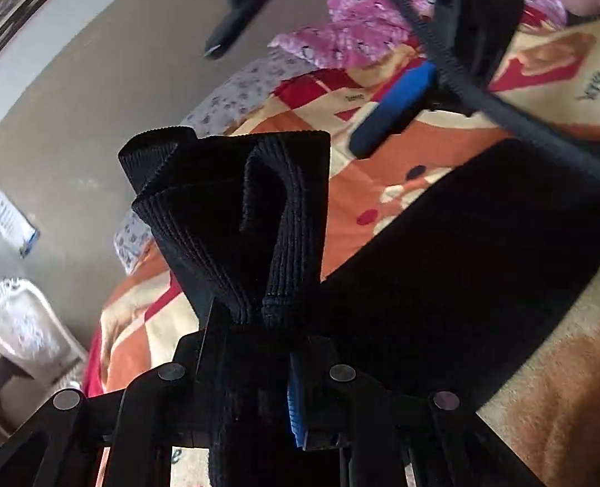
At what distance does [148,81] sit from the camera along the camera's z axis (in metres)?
1.312

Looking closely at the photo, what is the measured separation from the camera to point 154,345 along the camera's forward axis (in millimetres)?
427

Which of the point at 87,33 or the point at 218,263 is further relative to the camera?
the point at 87,33

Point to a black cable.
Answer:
(509, 113)

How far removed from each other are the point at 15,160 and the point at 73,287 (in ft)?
2.416

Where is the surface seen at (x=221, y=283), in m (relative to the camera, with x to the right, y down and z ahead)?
(-0.025, 0.013, 0.109)

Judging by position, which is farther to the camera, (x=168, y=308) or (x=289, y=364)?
(x=168, y=308)

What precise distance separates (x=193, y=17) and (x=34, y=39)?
0.875 meters

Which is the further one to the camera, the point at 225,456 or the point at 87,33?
the point at 87,33

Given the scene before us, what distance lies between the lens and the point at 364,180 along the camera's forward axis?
40.2cm

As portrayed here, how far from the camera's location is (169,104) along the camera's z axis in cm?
135.2

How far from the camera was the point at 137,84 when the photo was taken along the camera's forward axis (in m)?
1.306

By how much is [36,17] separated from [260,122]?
57.65 inches

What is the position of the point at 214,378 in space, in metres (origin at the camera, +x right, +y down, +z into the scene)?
(-0.021, 0.035, 0.083)

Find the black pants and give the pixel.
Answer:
(454,264)

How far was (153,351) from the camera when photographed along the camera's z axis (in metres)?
0.417

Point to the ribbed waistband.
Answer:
(236, 208)

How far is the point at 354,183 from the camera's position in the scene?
16.14 inches

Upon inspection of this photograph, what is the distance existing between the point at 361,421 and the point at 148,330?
1.518 feet

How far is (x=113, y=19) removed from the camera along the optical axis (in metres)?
1.209
